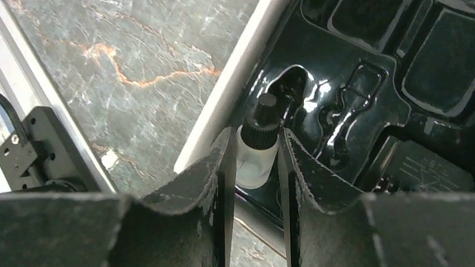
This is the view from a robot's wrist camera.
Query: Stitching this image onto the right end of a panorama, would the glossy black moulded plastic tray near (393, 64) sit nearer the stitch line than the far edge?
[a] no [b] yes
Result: a
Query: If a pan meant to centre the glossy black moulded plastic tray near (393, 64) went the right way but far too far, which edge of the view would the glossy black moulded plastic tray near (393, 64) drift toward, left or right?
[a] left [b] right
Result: a
